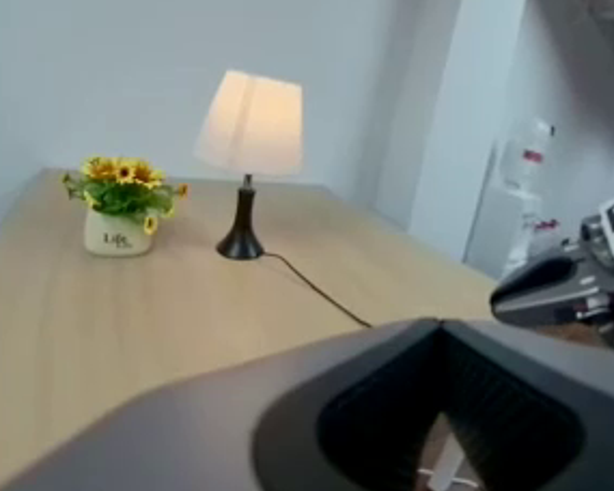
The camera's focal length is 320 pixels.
> How much further from the camera does the spot at (341, 162) appear to be than the spot at (337, 50), in cm?
23.3 cm
> If I'm looking through this camera, how far away is the lamp at pixel (250, 125), in cm?
53.7 cm
> How far is the spot at (472, 181) from me, looking through this camera, in cm?
146.5 cm
